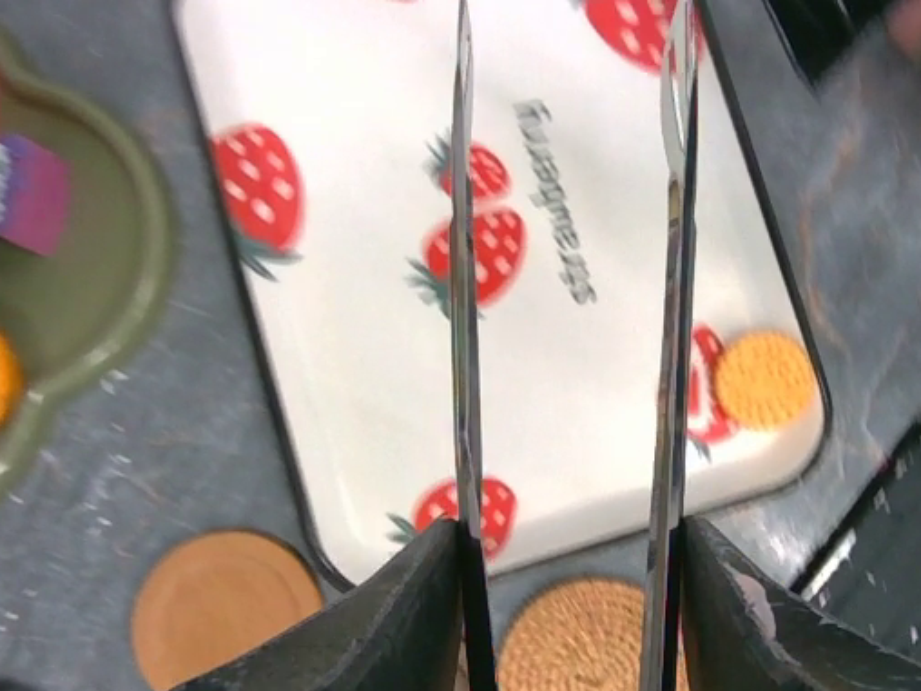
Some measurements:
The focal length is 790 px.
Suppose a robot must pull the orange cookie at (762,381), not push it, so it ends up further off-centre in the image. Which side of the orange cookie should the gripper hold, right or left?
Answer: right
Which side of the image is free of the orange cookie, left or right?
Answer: left
